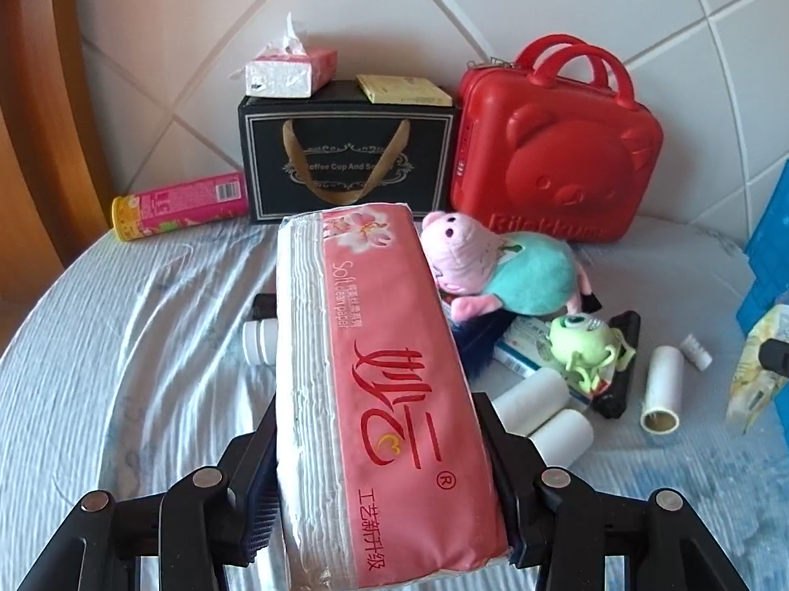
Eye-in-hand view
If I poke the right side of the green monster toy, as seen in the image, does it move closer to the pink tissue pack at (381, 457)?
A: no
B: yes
B
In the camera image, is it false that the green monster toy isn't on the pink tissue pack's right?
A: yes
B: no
A
